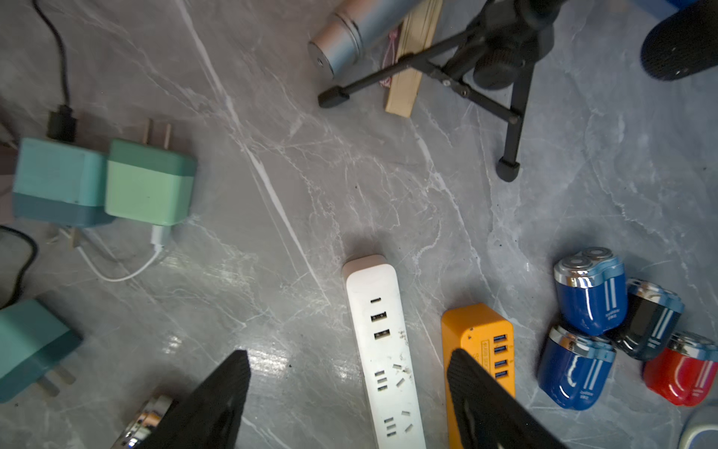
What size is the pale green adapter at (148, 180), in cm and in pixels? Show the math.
Physical size: about 4.6 cm
Endpoints: (141, 221), (155, 146)
Size in the image = sqrt((155 - 141)^2 + (221 - 146)^2) = 76 px
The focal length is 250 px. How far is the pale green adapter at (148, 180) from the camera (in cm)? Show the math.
Depth = focal length * physical size / size in the image = 250 * 4.6 / 76 = 15.1 cm
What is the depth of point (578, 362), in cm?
22.8
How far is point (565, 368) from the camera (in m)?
0.231
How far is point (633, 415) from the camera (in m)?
0.291
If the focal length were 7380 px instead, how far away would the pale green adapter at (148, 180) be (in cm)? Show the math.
Depth = focal length * physical size / size in the image = 7380 * 4.6 / 76 = 446.7 cm
